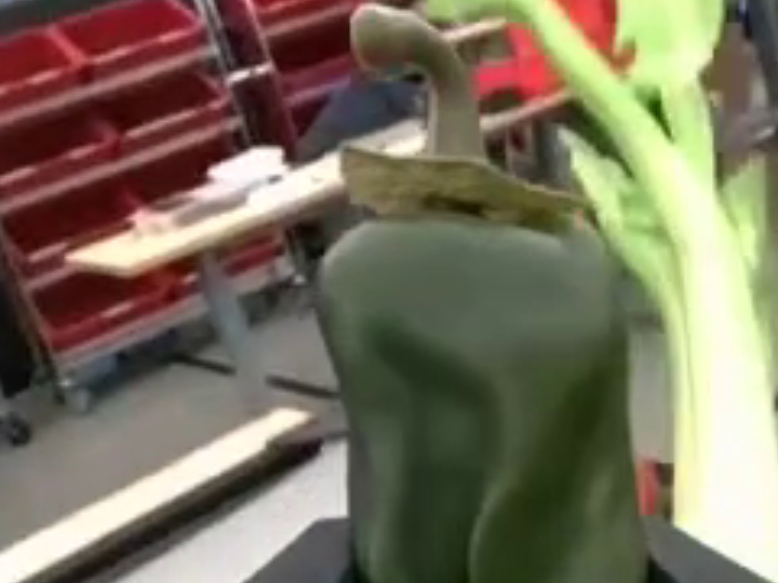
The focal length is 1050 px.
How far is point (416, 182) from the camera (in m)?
0.10
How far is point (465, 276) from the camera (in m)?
0.09
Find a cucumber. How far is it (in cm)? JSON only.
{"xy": [494, 552], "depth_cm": 8.7}
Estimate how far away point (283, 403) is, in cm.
330.8
